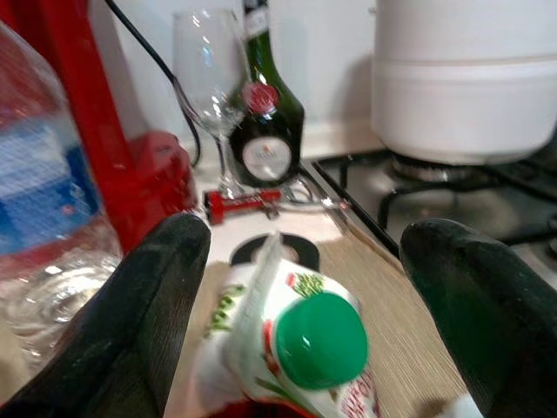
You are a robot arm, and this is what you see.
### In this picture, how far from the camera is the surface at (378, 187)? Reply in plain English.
Along the camera's viewing axis, the surface at (378, 187) is 39.2 cm out.

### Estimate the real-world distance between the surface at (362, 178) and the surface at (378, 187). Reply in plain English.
The surface at (362, 178) and the surface at (378, 187) sit about 3.6 cm from each other.

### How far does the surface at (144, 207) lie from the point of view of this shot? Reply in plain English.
From the lens, the surface at (144, 207) is about 32.4 cm away.

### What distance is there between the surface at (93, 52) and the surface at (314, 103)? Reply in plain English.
The surface at (314, 103) lies at a distance from the surface at (93, 52) of about 32.5 cm.

